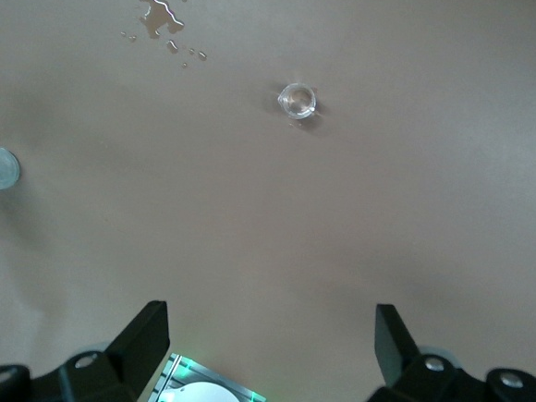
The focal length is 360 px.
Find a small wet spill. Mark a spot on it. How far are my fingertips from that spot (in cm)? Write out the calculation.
Where the fingertips would meet: pixel (274, 312), depth ~ 16.4 cm
Small wet spill: pixel (160, 17), depth ~ 54.5 cm
Forward = object depth - fingertip depth = 54.5 - 16.4 = 38.1 cm
Right of the fingertips ~ -20.1 cm
Down from the fingertips ~ -31.3 cm
Straight-line distance = sqrt(forward**2 + right**2 + down**2) = sqrt(38.1**2 + (-20.1)**2 + (-31.3)**2) = 53.2 cm
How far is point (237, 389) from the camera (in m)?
0.655
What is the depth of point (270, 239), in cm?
59.8
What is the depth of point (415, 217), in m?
0.572
